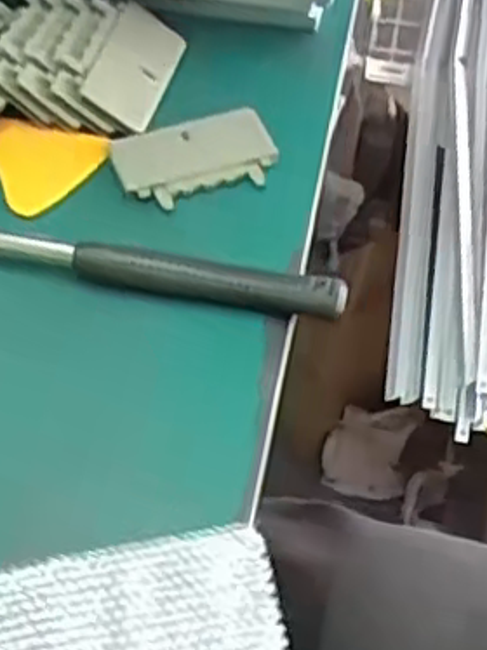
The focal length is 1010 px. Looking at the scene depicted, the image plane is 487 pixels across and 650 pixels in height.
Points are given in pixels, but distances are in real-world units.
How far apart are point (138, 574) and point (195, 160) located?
0.253 metres

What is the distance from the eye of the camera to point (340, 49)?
65.9 cm

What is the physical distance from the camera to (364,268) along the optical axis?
4.182 ft

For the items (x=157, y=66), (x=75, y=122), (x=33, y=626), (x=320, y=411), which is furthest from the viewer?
(x=320, y=411)

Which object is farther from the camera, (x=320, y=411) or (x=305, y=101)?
(x=320, y=411)

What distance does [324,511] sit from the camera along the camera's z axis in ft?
2.235

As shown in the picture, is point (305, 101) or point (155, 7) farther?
point (305, 101)

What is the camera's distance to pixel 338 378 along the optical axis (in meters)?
1.250

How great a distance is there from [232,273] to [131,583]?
0.169 meters

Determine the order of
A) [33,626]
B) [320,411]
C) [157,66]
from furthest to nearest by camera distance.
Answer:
[320,411] → [157,66] → [33,626]

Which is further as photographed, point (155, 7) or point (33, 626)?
point (155, 7)

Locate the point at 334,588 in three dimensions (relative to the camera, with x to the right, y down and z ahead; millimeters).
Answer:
(55, 157, 585)

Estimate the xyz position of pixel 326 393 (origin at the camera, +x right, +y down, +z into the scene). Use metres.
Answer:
(0.102, 0.086, 1.245)

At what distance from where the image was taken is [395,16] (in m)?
0.992

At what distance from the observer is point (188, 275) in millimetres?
495

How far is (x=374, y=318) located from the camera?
1269 mm

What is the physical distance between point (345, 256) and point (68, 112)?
0.724 m

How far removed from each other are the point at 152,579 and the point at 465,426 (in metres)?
0.418

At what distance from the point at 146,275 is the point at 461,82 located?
0.541 metres

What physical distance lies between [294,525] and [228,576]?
0.869ft

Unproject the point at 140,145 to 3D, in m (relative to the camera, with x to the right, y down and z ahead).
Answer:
(-0.056, -0.096, 0.562)

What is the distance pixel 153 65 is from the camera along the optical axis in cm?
64.8

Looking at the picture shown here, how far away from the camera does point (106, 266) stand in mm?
499
